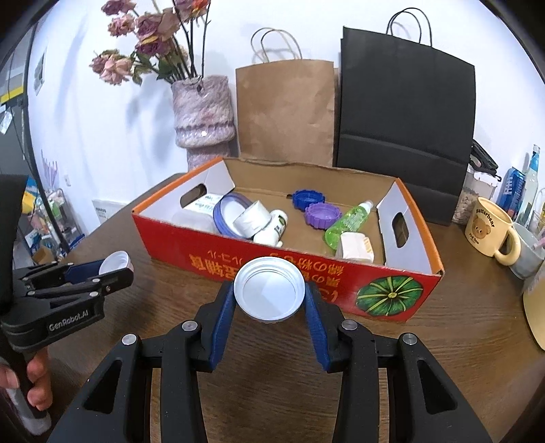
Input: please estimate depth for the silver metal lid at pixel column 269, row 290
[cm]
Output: roughly 11.6 centimeters
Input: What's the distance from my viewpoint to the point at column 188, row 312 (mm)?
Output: roughly 185 millimeters
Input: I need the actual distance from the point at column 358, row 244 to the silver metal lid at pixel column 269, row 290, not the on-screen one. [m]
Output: roughly 0.127 meters
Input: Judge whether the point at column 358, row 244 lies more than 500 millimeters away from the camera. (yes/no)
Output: no
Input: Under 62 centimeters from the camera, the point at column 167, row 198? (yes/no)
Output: yes
